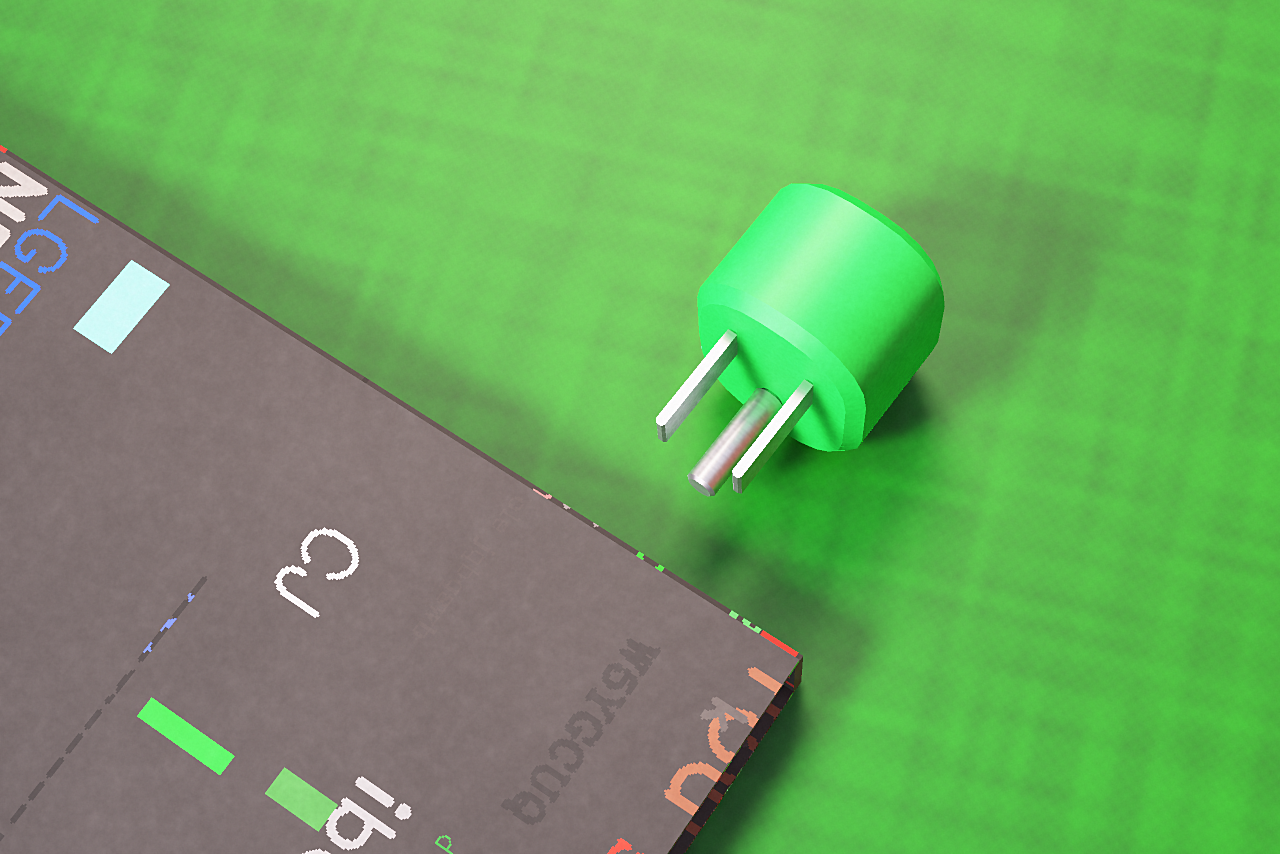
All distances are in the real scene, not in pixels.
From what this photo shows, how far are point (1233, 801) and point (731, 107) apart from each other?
0.129 m

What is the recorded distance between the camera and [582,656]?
11.31 inches

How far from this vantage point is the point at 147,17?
1.137 feet

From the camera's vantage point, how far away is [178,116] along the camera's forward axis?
339 millimetres

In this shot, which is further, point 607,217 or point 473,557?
point 607,217

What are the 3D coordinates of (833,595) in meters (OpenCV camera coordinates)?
(0.027, 0.024, 0.303)

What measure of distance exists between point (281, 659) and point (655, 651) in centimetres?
5.1

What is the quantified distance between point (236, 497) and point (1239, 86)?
165 millimetres

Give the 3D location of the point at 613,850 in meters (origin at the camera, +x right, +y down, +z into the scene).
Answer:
(-0.003, 0.055, 0.277)

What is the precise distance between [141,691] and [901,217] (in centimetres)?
13.2

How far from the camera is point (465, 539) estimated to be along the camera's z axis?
295 mm

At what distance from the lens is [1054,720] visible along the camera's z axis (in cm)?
29.5

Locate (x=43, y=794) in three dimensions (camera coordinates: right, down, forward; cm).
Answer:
(-7.9, 4.9, 28.4)

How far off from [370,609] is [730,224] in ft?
0.273

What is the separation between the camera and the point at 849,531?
0.307 meters

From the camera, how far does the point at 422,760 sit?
283 millimetres

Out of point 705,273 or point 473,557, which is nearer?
point 473,557

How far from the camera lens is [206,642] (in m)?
0.291

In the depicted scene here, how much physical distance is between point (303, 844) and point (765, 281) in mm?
96

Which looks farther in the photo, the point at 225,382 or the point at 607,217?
the point at 607,217

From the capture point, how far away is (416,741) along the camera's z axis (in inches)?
11.18
